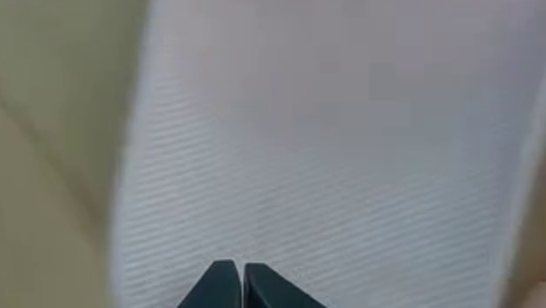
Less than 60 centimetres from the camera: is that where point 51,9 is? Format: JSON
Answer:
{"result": true}
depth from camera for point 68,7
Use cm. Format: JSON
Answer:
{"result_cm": 29.3}
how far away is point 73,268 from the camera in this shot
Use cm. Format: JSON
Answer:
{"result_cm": 27.7}
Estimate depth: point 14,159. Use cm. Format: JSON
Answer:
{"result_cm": 28.4}
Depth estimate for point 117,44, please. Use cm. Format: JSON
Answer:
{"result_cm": 29.0}
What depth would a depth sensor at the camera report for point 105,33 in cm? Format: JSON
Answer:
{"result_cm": 29.1}
